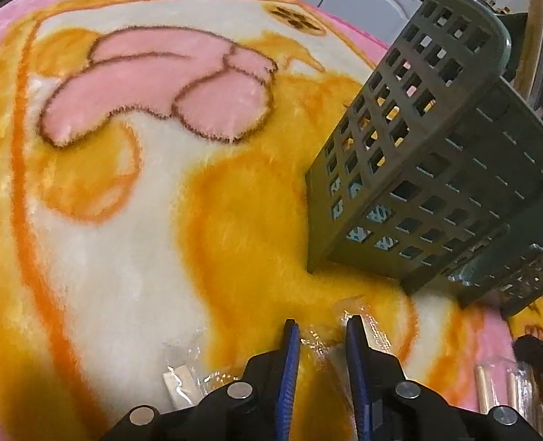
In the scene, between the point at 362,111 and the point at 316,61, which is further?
the point at 316,61

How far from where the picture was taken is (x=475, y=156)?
8.6cm

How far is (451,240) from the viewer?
125 mm

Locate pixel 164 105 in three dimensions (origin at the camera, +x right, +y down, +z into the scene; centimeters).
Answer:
(-6.1, -6.5, 16.4)

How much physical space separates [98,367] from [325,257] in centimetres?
9.7

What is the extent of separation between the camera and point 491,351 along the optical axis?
6.10 inches

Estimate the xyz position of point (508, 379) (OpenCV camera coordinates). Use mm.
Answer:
(154, 103, 147)

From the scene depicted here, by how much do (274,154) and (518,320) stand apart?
0.23 meters

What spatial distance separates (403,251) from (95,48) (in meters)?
0.23

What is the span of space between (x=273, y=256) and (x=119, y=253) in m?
0.06

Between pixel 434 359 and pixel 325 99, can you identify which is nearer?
pixel 434 359

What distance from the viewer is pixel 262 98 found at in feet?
0.67

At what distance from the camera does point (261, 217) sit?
5.69 inches

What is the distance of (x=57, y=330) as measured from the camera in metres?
0.08

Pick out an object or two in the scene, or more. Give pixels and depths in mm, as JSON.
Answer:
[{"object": "dark green slotted utensil caddy", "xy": [447, 184], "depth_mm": 98}, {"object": "pink cartoon blanket", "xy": [58, 184], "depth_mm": 113}]

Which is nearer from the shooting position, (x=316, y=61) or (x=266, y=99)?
(x=266, y=99)

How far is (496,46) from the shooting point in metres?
0.06

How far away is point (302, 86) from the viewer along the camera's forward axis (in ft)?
0.78
